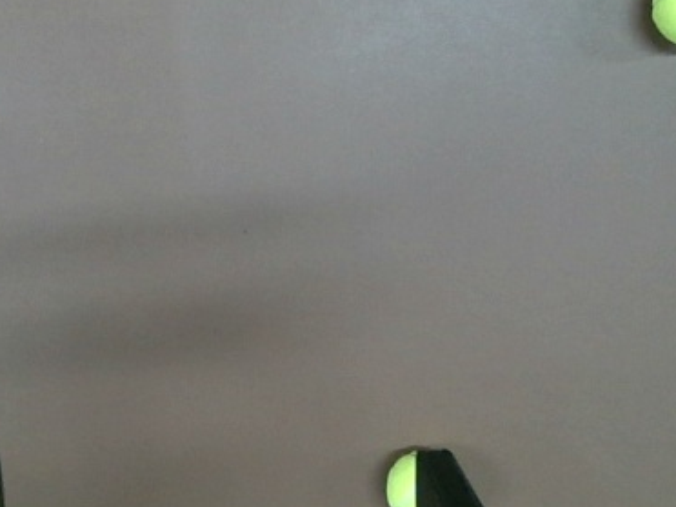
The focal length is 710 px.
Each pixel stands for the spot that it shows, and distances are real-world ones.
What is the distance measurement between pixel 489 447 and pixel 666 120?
1.042 ft

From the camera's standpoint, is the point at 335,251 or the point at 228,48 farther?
the point at 335,251

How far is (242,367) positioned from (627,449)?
1.139ft

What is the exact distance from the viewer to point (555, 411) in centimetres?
65.3

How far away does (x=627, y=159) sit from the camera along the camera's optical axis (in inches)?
23.75

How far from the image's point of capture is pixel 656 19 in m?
0.555

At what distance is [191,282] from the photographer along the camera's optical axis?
62.3 cm

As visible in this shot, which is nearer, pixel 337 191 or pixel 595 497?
pixel 337 191

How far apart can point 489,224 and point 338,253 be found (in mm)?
130

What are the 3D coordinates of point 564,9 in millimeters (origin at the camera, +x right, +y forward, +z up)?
(181, 575, 196)

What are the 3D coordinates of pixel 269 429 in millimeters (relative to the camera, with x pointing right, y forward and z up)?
(-64, 655, -161)

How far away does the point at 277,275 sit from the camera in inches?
24.50

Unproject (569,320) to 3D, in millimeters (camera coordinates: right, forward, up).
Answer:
(197, 634, -57)

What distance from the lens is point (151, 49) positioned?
576 mm

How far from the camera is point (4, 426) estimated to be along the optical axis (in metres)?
0.652

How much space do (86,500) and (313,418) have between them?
23.7cm

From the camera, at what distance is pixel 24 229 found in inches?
24.02

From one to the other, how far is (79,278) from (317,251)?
218mm

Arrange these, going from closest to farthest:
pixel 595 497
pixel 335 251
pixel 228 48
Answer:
pixel 228 48 < pixel 335 251 < pixel 595 497

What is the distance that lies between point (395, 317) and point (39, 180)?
339 millimetres

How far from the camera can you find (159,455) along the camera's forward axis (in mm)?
660

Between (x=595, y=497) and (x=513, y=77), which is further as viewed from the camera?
(x=595, y=497)

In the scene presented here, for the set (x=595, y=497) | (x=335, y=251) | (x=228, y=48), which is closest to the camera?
(x=228, y=48)
